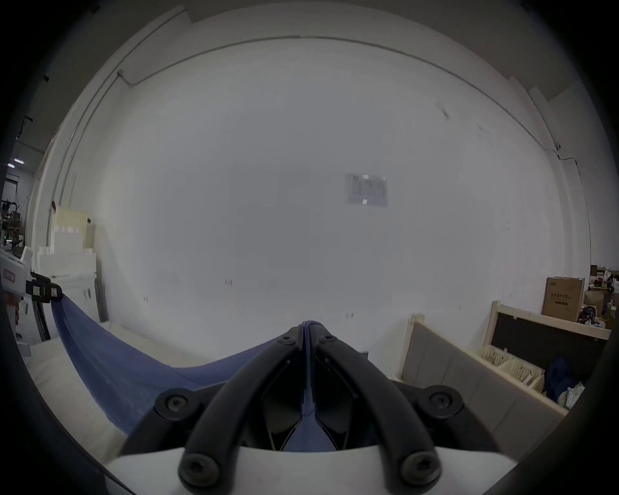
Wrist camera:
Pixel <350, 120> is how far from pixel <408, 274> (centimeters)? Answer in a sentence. Between pixel <408, 274> and pixel <350, 120>, the distance is 92.7 cm.
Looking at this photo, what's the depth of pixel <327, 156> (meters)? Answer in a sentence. From the lens, pixel <327, 156> is about 0.878 m away.
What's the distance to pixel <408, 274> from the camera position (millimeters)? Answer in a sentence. Along the camera's viewing axis, pixel <408, 274> is 855 mm out.
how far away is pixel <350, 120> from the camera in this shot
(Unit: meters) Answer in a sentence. Pixel <350, 120> lies at roughly 0.889 m from the camera.
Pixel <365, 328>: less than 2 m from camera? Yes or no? Yes.
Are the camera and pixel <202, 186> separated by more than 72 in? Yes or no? No.
